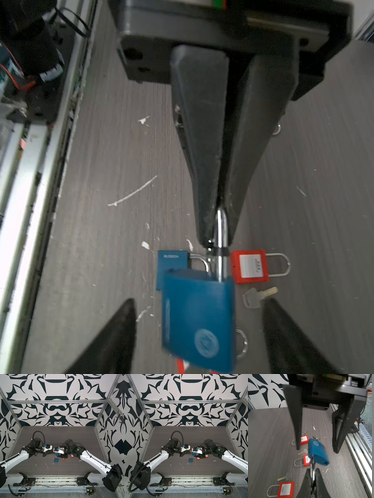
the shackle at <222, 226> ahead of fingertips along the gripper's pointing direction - 18 mm.
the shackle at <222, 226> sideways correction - Right: 11 mm.
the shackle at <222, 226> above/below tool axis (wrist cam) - Up: 28 mm.
